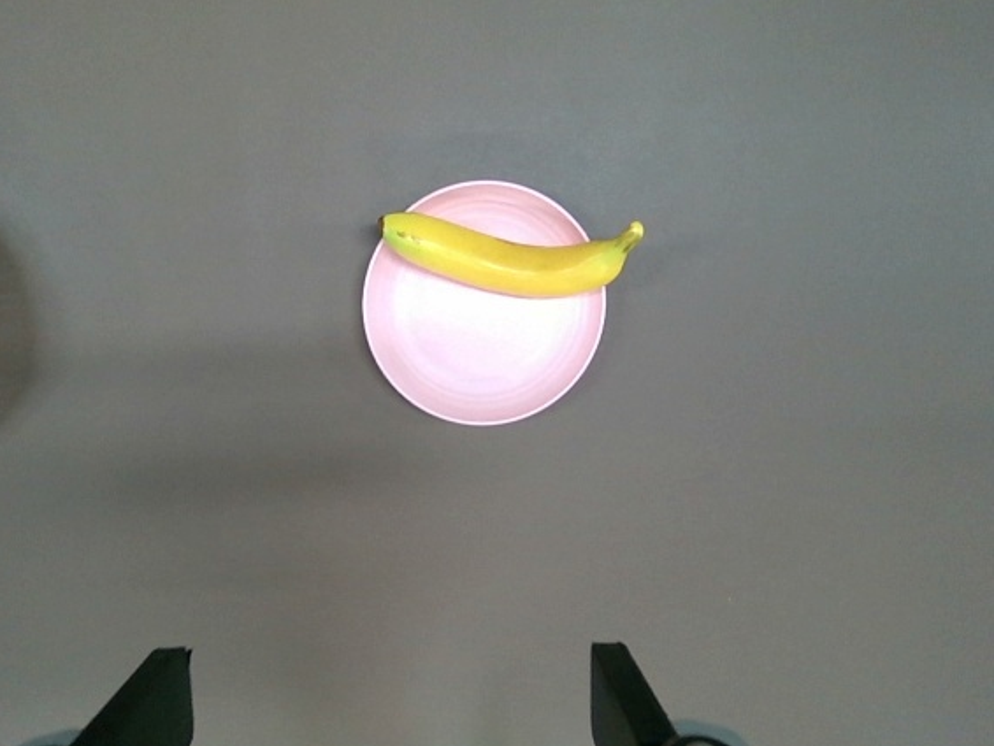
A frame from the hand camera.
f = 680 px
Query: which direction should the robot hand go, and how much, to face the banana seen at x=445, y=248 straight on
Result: right 2.1 cm and up 14.0 cm
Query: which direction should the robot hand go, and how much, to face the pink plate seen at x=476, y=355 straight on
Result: right 4.9 cm and up 5.8 cm
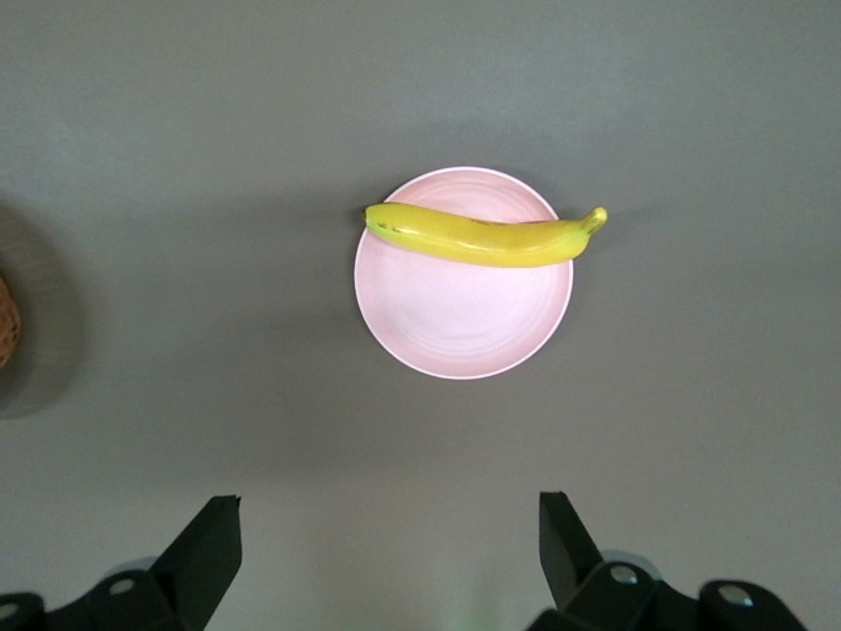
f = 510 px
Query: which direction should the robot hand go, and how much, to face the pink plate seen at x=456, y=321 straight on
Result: right 4.6 cm and up 1.8 cm
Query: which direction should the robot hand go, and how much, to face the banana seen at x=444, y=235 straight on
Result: right 3.1 cm and up 9.7 cm
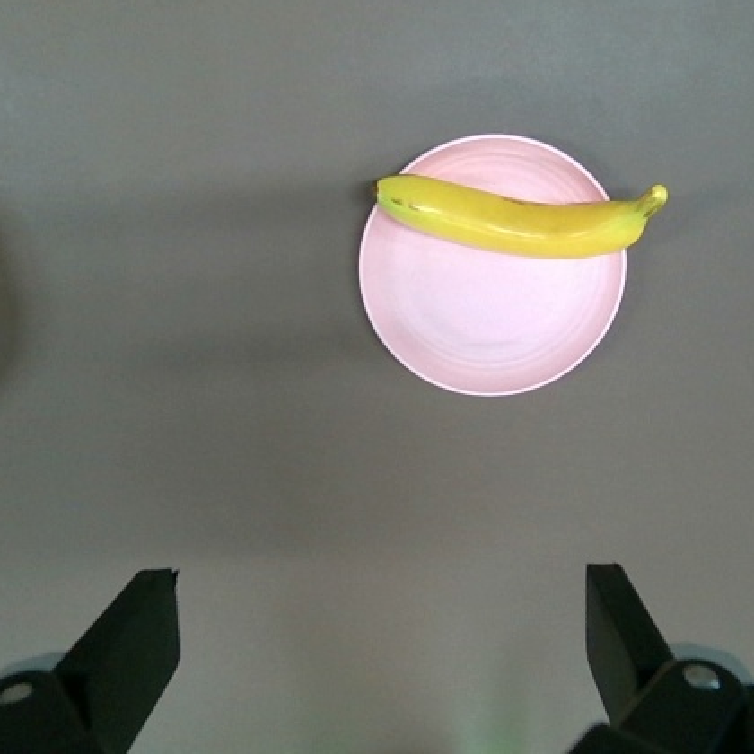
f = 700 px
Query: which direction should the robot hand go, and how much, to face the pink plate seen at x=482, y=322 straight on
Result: right 5.7 cm and up 1.8 cm
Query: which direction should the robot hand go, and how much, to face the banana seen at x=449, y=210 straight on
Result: right 2.9 cm and up 10.2 cm
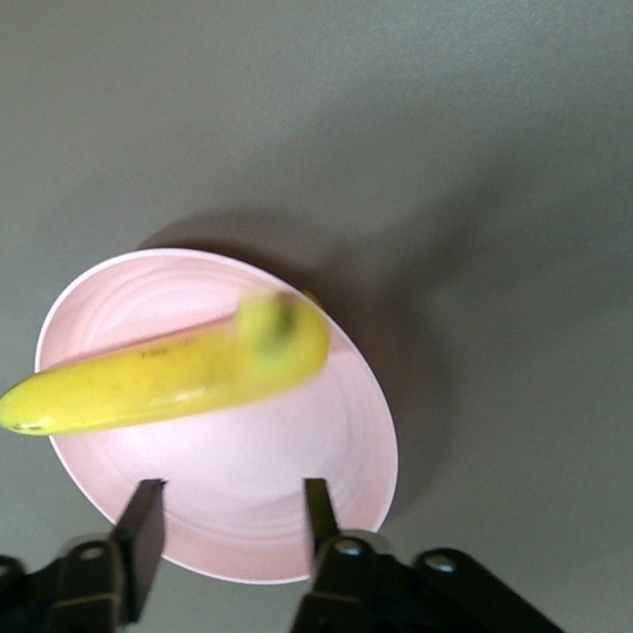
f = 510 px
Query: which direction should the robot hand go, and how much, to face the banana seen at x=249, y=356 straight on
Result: right 0.5 cm and up 4.0 cm
